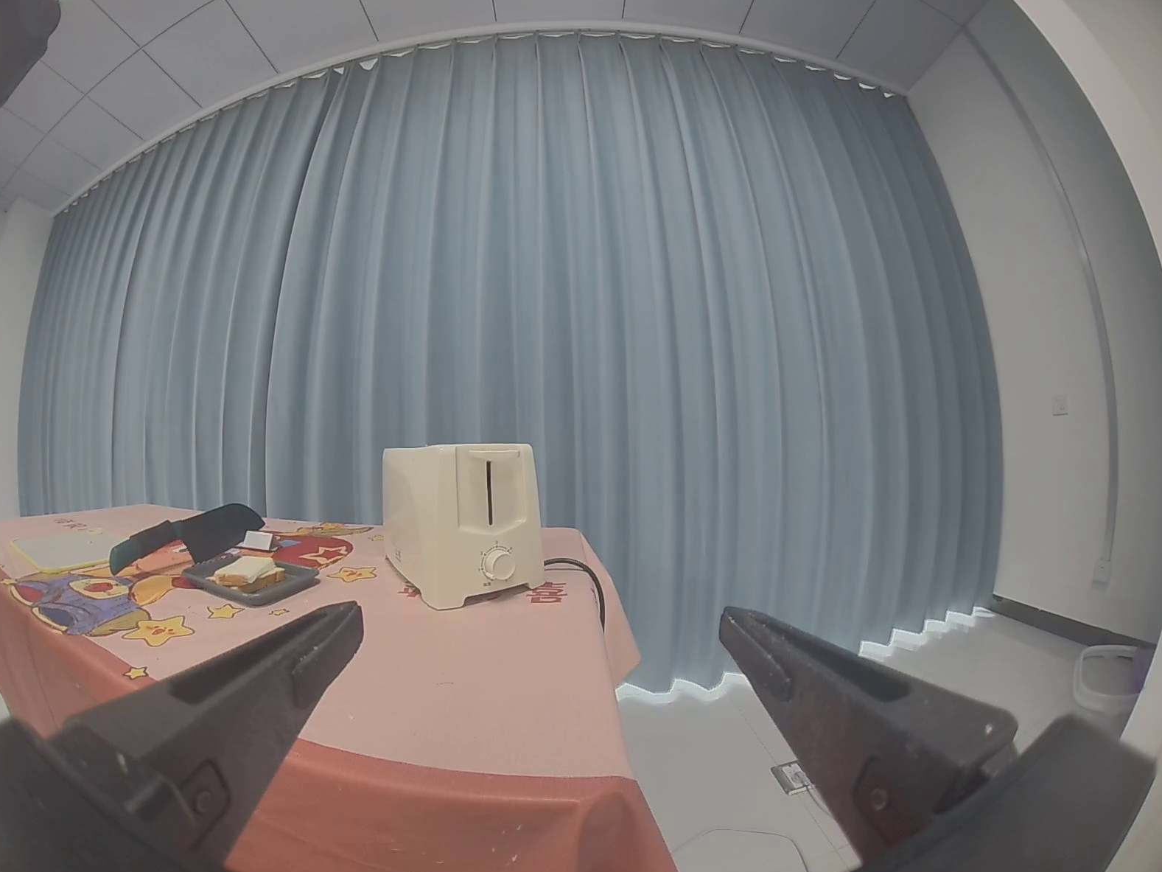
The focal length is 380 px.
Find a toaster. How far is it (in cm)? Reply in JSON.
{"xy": [463, 525], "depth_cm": 36.4}
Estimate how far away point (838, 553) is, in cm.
117.2
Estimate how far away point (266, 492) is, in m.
1.224
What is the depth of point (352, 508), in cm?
129.9
